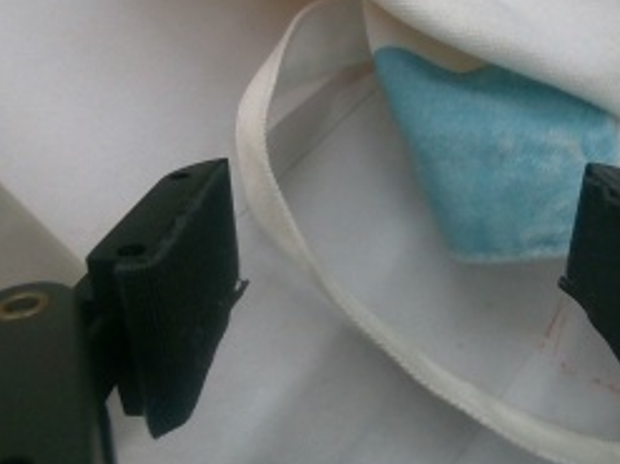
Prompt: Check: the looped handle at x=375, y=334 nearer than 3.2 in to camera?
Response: no

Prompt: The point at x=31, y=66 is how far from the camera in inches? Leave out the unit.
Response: 8.5

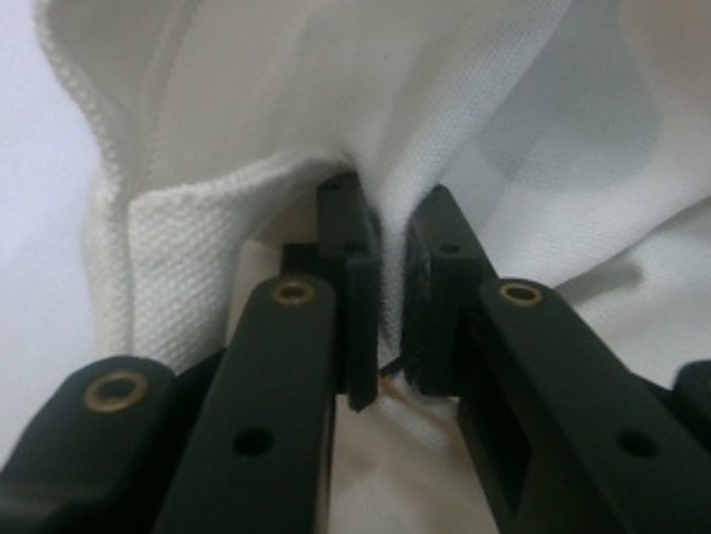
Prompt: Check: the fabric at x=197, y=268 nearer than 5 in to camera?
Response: yes

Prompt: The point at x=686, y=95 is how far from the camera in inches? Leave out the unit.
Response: 5.4

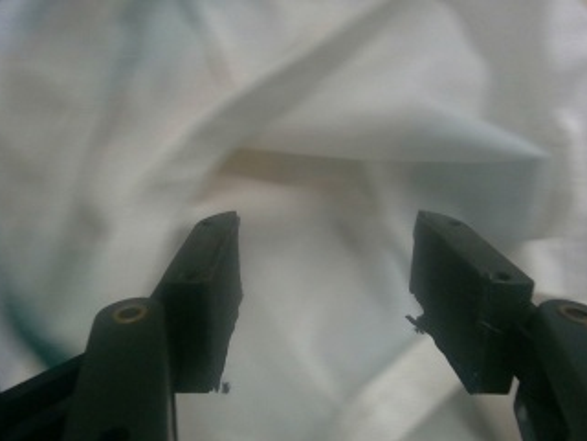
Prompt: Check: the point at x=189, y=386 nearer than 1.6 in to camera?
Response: no

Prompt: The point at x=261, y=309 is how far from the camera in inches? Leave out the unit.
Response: 8.5

